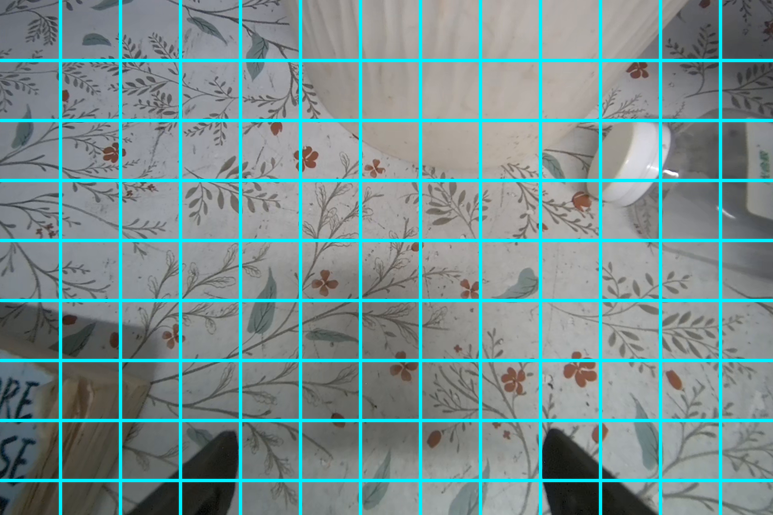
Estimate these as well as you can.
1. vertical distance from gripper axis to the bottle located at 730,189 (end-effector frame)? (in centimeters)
Estimate: 5.6 cm up.
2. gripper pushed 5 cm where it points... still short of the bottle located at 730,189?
Yes.
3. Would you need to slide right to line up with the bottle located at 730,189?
Yes.
